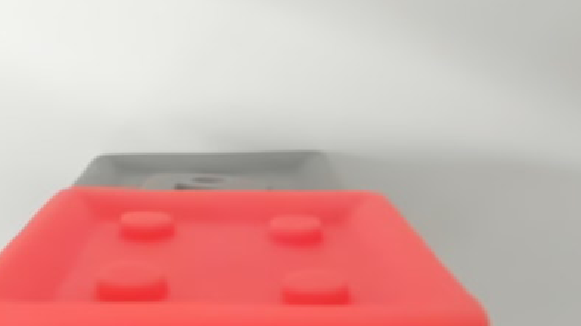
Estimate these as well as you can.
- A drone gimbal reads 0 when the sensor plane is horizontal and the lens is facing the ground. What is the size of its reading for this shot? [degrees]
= 12
